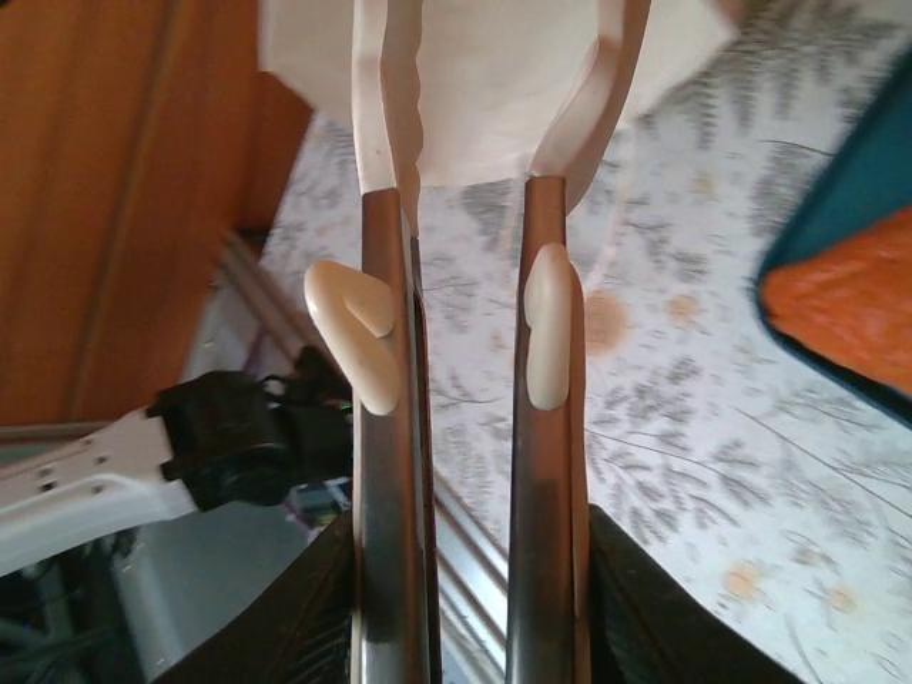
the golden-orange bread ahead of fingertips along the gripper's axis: 5 in.
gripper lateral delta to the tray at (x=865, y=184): 7 in right.
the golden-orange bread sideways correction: 6 in right.
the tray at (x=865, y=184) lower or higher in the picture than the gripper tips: Higher.
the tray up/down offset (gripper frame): 1 in up.
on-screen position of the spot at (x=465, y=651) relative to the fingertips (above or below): Below.
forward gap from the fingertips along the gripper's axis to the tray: 7 in.
